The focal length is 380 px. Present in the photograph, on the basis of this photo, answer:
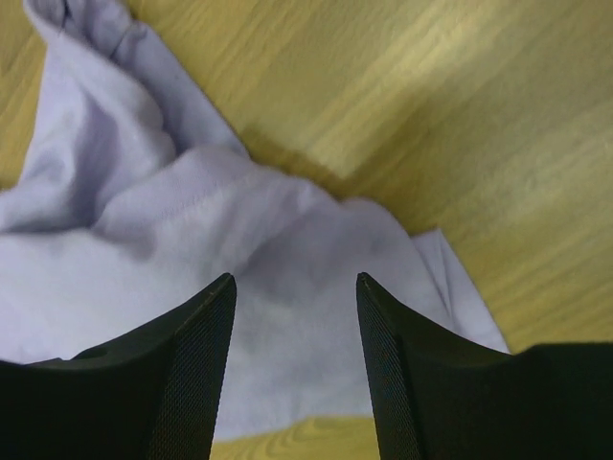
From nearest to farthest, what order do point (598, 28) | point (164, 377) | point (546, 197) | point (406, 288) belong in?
point (164, 377) → point (598, 28) → point (546, 197) → point (406, 288)

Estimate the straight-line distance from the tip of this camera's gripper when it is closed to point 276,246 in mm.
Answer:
22

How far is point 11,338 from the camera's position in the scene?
277 millimetres

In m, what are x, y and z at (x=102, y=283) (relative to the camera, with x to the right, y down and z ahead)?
(-0.089, 0.022, 0.161)

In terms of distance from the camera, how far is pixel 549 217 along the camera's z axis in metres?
0.150

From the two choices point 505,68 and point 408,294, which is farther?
point 408,294

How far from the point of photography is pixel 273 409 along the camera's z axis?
188mm

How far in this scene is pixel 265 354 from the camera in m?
0.178

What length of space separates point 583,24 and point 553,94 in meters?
0.023

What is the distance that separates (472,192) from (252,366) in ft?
0.418

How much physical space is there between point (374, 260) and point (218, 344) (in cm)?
8.0

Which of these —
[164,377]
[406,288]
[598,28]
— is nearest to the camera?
[164,377]

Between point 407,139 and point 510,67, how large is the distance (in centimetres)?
4.5

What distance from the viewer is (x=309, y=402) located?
0.614 feet

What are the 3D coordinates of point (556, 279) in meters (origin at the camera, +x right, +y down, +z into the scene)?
(0.104, 0.020, 0.157)

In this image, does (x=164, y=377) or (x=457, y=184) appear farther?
(x=457, y=184)

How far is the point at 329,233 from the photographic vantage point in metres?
0.166

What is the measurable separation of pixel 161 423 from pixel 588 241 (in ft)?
0.537

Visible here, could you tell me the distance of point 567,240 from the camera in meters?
0.151

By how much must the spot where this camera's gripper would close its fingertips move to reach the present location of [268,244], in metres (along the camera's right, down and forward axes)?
(-0.011, -0.014, 0.014)

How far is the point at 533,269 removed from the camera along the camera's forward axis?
0.158 meters

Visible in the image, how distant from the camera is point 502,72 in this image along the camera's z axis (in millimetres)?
140

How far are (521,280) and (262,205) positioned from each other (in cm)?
11.5

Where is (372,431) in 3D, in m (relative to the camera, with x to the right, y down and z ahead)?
(0.035, 0.112, 0.210)

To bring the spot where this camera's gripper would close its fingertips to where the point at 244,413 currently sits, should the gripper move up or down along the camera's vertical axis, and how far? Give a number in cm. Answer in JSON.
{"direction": "down", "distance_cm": 7.2}

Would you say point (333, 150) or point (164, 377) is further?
point (333, 150)

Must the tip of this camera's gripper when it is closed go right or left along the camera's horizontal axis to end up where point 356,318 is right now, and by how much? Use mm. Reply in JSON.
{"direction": "right", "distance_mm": 28}
